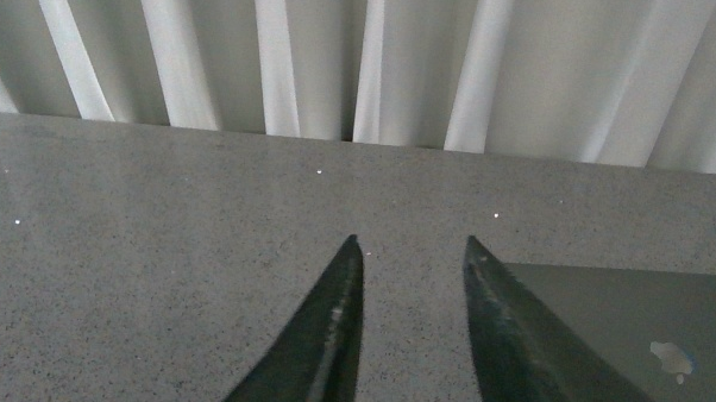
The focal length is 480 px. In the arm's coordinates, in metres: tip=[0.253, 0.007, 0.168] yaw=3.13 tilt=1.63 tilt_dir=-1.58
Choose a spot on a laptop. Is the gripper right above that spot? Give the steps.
Laptop: pixel (632, 318)
Spot straight below the gripper: below the image
Offset right in the image ≈ 0.240 m
Offset up in the image ≈ 0.229 m
Image right, in the arm's axes = (cos(yaw), sin(yaw)) = (cos(3.13), sin(3.13)) = (-1.000, 0.012)
Image up, in the arm's axes = (-sin(yaw), cos(yaw)) = (-0.012, -1.000)
Move = offset right × image right + offset up × image up = 0.240 × (-1.000, 0.012) + 0.229 × (-0.012, -1.000) = (-0.243, -0.226) m
Target = tip + move = (0.253, 0.007) + (-0.243, -0.226) = (0.010, -0.219) m
Length of the move = √((-0.243)² + (-0.226)²) = 0.332 m
Lined up (within 0.02 m)? 0.332 ≥ 0.02, so no
